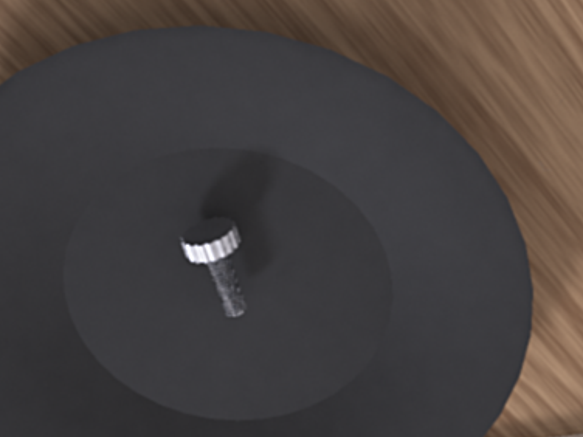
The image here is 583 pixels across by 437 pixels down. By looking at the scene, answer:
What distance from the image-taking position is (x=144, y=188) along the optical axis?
0.674 ft

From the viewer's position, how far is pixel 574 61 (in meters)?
0.186

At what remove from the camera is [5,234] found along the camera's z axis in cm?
20.6

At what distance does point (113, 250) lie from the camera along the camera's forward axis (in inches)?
8.47

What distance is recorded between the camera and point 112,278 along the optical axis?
0.220 metres

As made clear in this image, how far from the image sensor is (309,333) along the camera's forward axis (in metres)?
0.226
